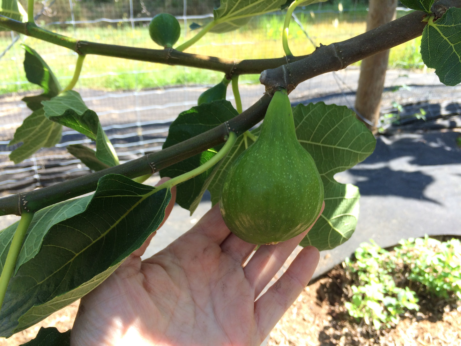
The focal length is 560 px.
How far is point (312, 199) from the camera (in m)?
0.303
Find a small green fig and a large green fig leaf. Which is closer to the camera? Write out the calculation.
Small green fig: at (272, 183), depth ≈ 29.5 cm
Large green fig leaf: at (332, 159), depth ≈ 39.9 cm
Depths: 29.5 < 39.9
Closer: small green fig
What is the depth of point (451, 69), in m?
0.315
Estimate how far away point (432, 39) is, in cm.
31.1
